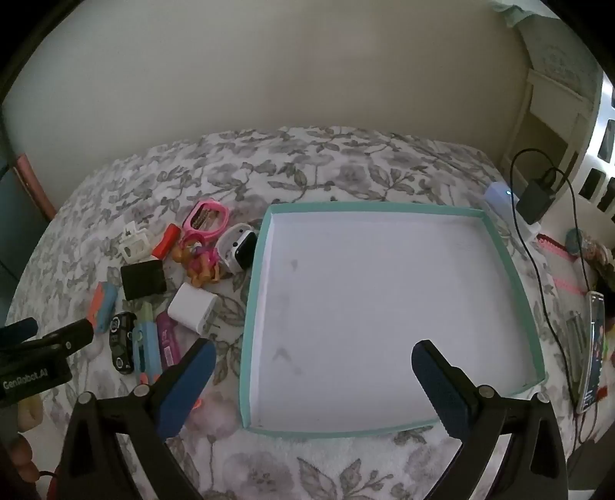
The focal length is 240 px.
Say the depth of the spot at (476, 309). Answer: Approx. 212 mm
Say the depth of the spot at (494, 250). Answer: Approx. 243 mm
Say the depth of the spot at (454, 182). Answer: Approx. 335 mm
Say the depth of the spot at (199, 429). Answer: Approx. 164 mm
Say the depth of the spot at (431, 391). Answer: Approx. 80 mm
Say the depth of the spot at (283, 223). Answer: Approx. 283 mm
